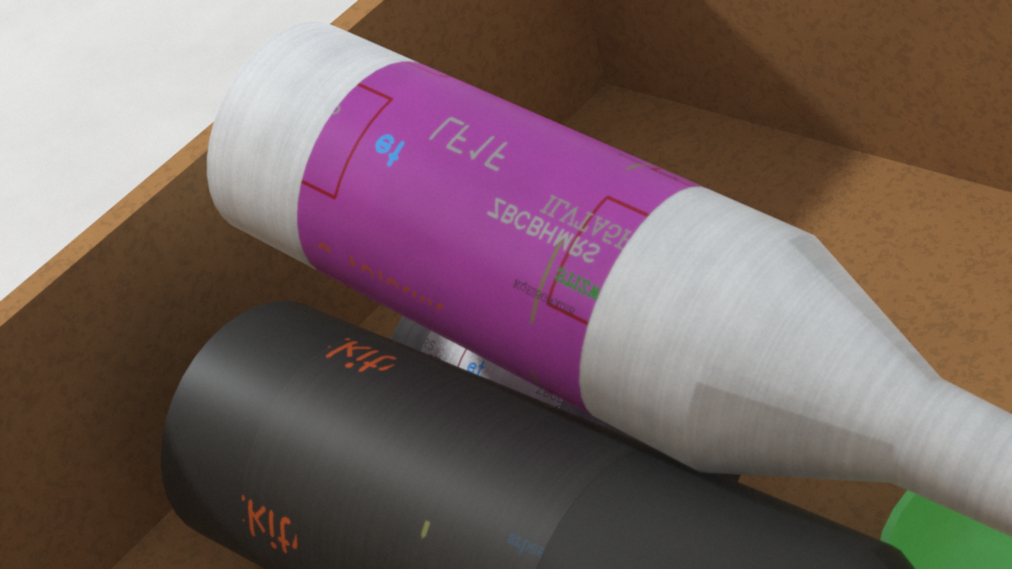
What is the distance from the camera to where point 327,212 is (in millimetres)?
549

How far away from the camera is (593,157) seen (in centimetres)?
52.6

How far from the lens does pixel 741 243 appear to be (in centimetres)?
49.3

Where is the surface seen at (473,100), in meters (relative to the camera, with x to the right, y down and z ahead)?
(-0.010, -0.057, 0.549)

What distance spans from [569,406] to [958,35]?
0.678 feet

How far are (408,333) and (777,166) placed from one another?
18.7 cm

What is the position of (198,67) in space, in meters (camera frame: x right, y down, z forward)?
(-0.157, -0.111, 0.907)

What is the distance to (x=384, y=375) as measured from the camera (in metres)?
0.56

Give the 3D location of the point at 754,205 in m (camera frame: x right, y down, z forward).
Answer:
(0.101, -0.032, 0.724)

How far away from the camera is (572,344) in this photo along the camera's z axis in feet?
1.66

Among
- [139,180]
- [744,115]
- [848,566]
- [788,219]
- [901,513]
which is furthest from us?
[139,180]

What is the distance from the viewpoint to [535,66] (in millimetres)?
767

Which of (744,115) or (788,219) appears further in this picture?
(744,115)

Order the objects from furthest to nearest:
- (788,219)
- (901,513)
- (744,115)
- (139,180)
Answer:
(139,180)
(744,115)
(788,219)
(901,513)

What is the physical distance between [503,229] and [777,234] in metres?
0.08

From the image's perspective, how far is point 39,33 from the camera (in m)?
0.97

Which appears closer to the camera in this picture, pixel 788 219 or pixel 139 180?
pixel 788 219

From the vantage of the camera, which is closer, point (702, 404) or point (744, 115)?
point (702, 404)

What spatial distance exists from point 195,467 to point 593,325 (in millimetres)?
158

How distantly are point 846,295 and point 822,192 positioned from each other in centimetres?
23.6

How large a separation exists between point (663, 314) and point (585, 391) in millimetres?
39

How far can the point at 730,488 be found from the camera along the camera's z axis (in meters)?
0.51

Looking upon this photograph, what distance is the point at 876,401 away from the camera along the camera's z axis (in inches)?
18.77
